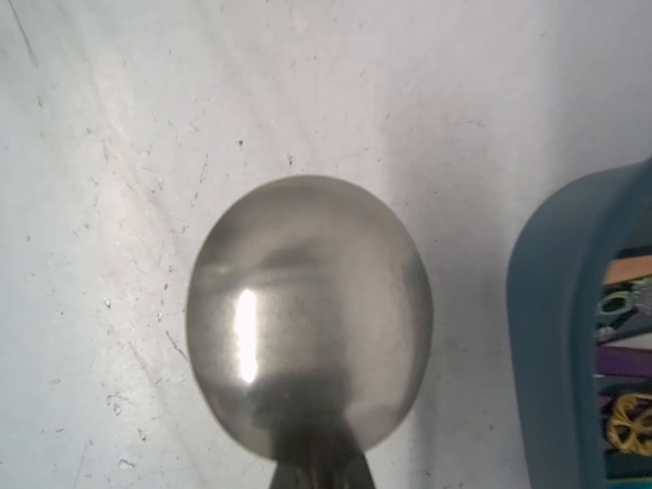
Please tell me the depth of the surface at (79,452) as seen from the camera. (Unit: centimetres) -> 16.9
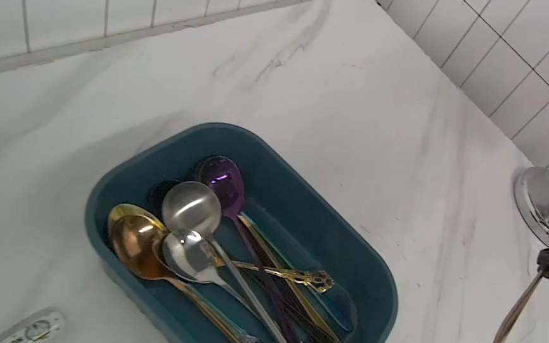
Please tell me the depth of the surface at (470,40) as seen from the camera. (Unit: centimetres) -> 72.0
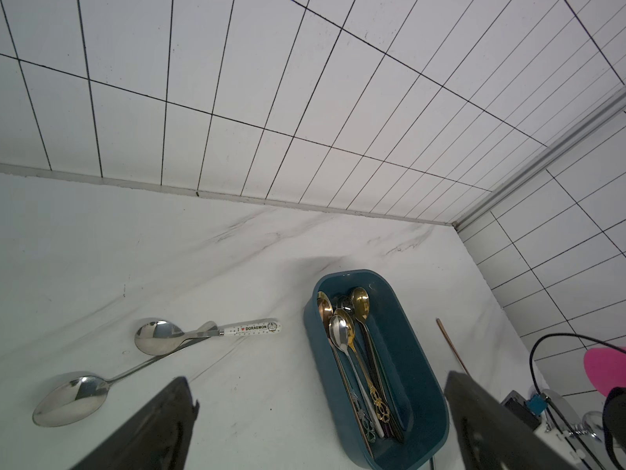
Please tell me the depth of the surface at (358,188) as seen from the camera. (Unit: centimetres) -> 59.2
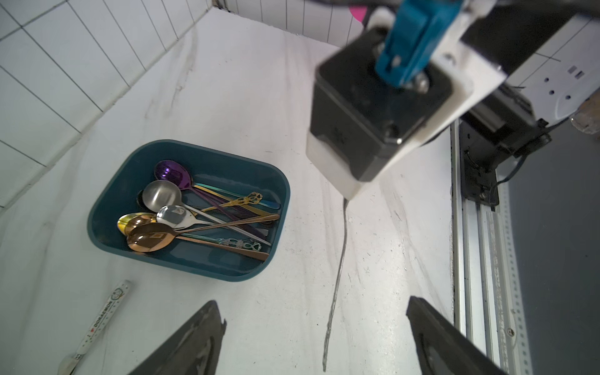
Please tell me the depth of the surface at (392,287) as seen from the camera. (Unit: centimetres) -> 33.4
